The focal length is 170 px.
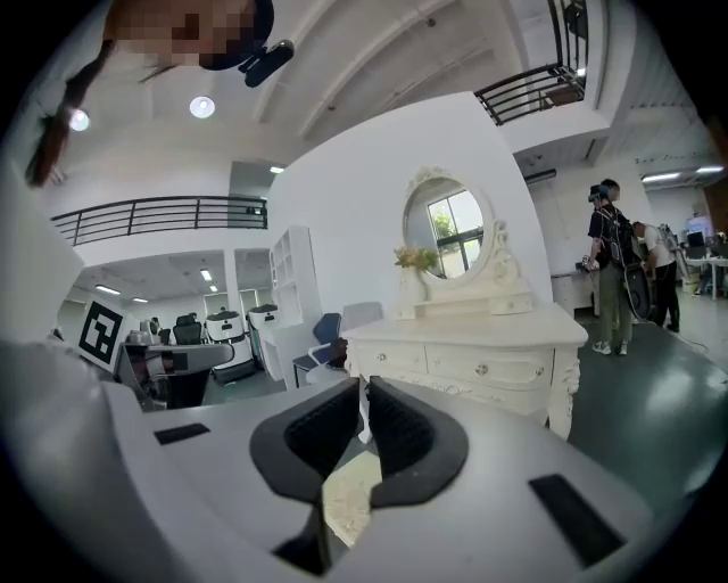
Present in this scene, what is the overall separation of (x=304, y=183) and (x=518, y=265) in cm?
236.4

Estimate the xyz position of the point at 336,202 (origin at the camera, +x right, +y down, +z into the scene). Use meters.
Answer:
(-0.273, -0.860, 1.490)

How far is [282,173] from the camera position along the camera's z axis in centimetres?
252.8

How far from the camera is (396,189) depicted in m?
1.009

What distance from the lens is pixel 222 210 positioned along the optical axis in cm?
275.4

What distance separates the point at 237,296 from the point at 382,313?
9.981 feet

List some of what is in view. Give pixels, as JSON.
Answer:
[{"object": "stool", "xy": [347, 507]}]

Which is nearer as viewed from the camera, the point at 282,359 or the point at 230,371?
the point at 282,359

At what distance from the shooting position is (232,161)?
2.818m

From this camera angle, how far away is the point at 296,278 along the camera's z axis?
178.3 centimetres

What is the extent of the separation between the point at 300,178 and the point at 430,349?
8.306ft

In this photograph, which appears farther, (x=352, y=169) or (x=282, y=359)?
(x=282, y=359)

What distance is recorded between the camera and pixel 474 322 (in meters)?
0.576

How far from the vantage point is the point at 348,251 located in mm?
1437

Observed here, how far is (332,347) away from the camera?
133.2 centimetres

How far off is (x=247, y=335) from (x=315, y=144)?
5628 millimetres

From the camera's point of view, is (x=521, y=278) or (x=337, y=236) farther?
(x=337, y=236)

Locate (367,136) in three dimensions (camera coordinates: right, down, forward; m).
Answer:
(0.022, -1.283, 1.110)
